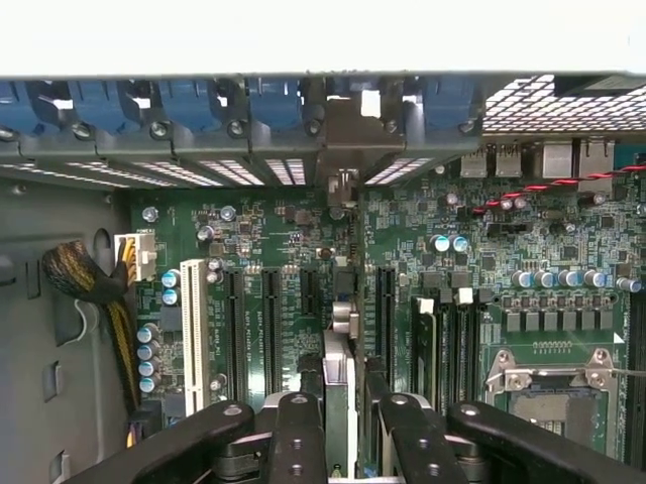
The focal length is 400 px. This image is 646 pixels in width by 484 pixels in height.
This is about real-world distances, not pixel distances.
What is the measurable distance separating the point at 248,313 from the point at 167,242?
0.06 meters

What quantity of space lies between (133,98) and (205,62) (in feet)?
0.14

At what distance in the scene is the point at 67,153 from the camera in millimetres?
104

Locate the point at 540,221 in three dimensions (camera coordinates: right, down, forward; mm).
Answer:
(120, -14, 217)

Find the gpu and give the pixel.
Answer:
(341, 381)

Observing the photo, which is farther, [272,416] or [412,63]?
[272,416]

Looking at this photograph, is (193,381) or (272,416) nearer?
(272,416)

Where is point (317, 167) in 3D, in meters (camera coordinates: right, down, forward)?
(-0.002, -0.027, 0.136)

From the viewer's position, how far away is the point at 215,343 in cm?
21.6

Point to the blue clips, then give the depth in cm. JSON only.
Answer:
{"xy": [182, 101], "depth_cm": 9.0}

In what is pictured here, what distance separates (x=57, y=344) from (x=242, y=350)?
8.7 cm

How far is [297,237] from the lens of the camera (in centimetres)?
21.4

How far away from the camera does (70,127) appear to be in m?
0.10

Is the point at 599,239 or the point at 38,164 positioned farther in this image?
the point at 599,239

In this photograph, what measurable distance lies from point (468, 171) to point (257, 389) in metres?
0.16

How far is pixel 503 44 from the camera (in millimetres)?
64

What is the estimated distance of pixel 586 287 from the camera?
22.0 centimetres

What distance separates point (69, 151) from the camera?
104mm

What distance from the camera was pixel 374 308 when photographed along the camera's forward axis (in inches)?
8.49
